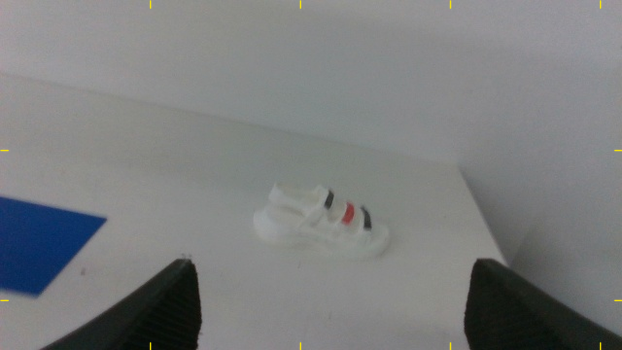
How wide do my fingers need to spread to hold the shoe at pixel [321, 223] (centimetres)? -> 5.6 centimeters
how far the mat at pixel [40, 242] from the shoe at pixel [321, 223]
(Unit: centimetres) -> 23.3 centimeters
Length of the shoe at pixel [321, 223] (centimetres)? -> 12.8 centimeters
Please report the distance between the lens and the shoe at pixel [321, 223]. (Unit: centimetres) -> 40.9 centimeters
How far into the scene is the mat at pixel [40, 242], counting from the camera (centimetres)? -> 34.9 centimeters
